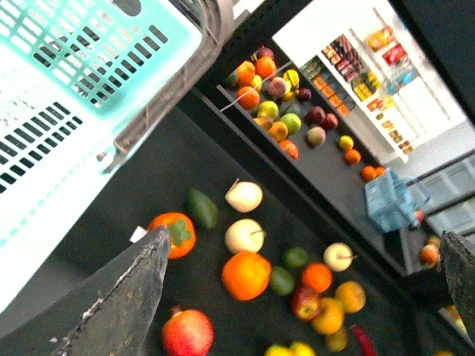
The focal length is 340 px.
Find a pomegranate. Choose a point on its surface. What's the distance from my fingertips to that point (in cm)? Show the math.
Where the fingertips would meet: at (302, 239), depth ≈ 10.2 cm
Pomegranate: at (186, 334), depth ≈ 52.0 cm
Forward = object depth - fingertip depth = 52.0 - 10.2 = 41.8 cm
Right of the fingertips ≈ -14.1 cm
Down from the fingertips ≈ 23.5 cm
Distance = √(forward² + right² + down²) = √(41.8² + (-14.1)² + 23.5²) = 50.0 cm
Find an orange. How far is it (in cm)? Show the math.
Location: (245, 273)
Edge pixels: (229, 292), (264, 258)
Apparent span = √((264 - 229)² + (292 - 258)²) = 49 px
Real span ≈ 9.6 cm
Distance from the camera = focal length × real span / apparent span = 340 × 9.6 / 49 = 66.6 cm
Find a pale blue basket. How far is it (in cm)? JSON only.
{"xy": [391, 207], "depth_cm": 154.6}
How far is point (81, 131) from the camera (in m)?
0.44
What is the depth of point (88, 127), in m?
0.45
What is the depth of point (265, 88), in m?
1.40
